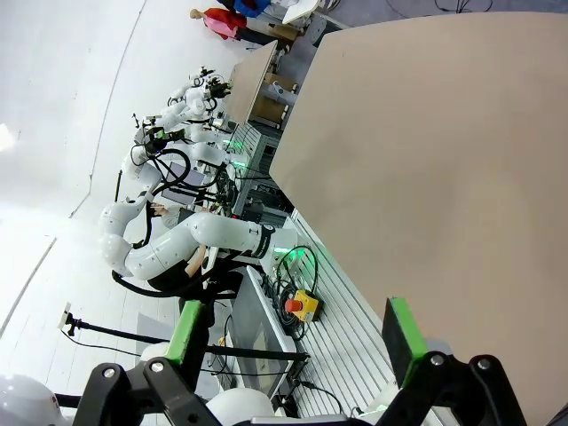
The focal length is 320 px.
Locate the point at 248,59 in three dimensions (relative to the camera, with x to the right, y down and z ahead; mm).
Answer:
(-327, -1427, 2635)

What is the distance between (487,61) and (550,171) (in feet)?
0.768

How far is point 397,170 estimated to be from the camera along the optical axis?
590mm

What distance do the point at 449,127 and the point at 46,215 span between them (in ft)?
16.199

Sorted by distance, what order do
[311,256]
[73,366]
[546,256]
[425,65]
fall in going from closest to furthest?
1. [546,256]
2. [425,65]
3. [311,256]
4. [73,366]

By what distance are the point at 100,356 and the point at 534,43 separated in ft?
10.182

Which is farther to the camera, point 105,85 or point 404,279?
point 105,85

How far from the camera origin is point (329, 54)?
3.283ft

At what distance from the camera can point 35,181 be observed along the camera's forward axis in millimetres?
4278

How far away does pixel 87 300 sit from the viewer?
278.9 centimetres

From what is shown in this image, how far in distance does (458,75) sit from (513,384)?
50.0 centimetres

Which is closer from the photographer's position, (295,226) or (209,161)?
(295,226)

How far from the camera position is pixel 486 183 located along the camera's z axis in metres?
0.401

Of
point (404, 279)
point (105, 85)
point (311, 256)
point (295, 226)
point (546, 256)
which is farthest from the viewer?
point (105, 85)

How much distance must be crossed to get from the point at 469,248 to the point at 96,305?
3332 millimetres

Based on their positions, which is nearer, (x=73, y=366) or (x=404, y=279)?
(x=404, y=279)

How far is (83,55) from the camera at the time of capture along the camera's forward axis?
384.1cm

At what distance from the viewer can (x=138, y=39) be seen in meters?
4.102

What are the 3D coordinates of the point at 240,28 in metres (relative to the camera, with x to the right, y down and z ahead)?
(-0.672, -2.924, 4.350)

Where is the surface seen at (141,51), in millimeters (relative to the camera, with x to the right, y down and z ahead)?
(-2231, -2614, 4217)

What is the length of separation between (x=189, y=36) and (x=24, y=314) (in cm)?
448.6

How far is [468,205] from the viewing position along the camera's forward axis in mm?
426

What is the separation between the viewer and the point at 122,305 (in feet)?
9.857
